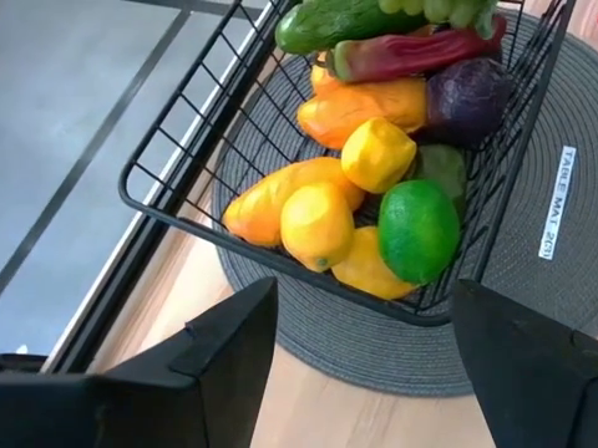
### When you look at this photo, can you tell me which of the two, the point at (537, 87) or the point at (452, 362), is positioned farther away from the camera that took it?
point at (452, 362)

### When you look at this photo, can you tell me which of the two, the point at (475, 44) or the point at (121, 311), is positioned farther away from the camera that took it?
point at (121, 311)

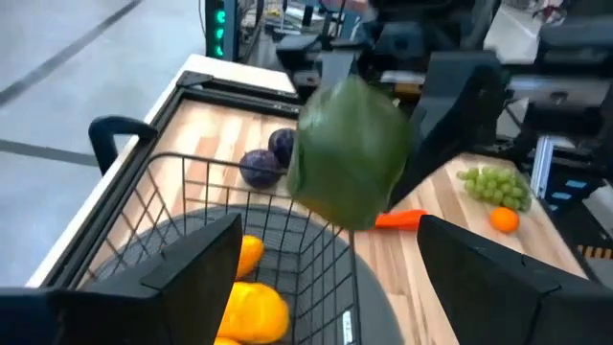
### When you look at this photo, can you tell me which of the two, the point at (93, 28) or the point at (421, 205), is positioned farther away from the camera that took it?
point at (93, 28)

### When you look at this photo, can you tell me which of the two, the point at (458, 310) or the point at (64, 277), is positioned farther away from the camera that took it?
point at (64, 277)

